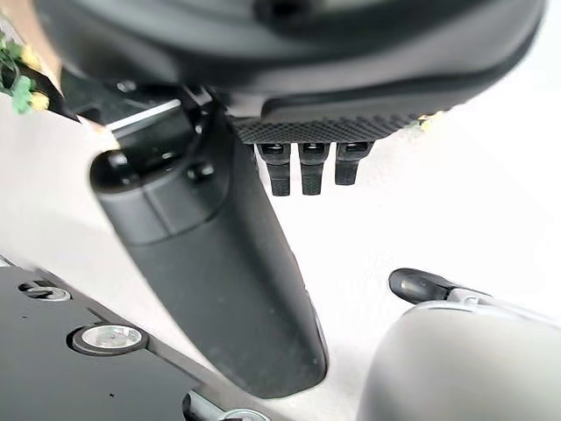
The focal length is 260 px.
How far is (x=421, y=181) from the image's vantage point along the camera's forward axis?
519 mm

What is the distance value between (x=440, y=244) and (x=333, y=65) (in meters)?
0.54

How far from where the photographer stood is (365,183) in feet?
1.84

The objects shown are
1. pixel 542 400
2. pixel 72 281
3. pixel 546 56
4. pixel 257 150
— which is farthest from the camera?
pixel 72 281

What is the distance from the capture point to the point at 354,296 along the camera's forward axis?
1.783 ft

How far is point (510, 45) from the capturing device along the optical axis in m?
0.05

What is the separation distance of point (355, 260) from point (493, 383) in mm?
416

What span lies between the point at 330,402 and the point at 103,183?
624 mm

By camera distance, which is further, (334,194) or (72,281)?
(72,281)

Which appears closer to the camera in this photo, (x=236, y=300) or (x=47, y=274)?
(x=236, y=300)

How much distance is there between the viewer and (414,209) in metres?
0.52

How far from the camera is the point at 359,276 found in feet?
1.78

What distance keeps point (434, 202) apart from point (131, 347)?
2.729 feet

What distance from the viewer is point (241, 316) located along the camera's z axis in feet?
0.20

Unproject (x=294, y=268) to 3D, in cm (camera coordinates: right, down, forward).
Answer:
(0.4, 1.4, 7.4)

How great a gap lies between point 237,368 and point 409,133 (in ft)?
1.92

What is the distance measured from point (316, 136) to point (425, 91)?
39 mm

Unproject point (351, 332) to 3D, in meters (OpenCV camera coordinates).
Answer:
(0.148, 0.233, 0.535)

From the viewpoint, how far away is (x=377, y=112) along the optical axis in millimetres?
63

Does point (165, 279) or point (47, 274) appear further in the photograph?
point (47, 274)

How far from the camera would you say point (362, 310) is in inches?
21.02

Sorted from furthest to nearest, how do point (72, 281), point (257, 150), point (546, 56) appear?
point (72, 281) > point (546, 56) > point (257, 150)

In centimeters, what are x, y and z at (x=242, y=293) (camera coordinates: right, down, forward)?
(-0.8, 1.7, 6.0)
